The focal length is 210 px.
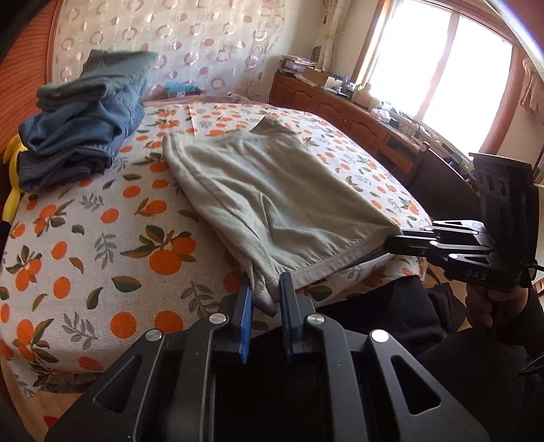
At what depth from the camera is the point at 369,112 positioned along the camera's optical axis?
1359 mm

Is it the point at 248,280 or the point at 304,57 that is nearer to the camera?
the point at 248,280

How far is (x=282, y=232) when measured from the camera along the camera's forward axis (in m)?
0.184

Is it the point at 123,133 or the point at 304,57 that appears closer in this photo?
the point at 123,133

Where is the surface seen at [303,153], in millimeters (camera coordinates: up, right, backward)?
(100, 48, -265)

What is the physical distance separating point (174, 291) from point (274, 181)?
16.1 centimetres

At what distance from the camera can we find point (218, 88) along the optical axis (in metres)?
1.763

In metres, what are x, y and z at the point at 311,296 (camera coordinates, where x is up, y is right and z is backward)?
(-0.060, 0.039, -0.175)

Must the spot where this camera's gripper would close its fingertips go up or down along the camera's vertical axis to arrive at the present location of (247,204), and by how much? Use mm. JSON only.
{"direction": "up", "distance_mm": 57}

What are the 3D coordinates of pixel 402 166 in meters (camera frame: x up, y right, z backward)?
(0.422, 0.921, -1.174)

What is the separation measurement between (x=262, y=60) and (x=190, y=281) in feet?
7.851

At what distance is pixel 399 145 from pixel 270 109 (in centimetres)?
117.7

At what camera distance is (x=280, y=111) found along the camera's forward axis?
508 mm

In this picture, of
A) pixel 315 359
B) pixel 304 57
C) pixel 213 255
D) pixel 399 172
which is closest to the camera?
pixel 315 359

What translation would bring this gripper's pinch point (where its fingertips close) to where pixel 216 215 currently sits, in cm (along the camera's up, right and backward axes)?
(4.6, -3.9, -3.2)

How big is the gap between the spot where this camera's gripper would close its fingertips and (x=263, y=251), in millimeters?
22

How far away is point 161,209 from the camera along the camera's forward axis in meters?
0.189

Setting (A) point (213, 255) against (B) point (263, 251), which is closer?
(B) point (263, 251)

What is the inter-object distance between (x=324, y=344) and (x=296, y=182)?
0.202 meters

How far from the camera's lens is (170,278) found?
147mm

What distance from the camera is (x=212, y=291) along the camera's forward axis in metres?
0.151

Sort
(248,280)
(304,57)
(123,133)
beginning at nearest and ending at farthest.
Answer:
(248,280), (123,133), (304,57)

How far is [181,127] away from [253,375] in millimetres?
374

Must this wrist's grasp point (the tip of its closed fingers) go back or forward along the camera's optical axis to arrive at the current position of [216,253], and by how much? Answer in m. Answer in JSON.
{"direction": "forward", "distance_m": 0.044}

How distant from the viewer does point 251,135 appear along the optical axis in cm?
30.4

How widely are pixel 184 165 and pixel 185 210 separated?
5.6 cm

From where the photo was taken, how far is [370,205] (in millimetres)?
209
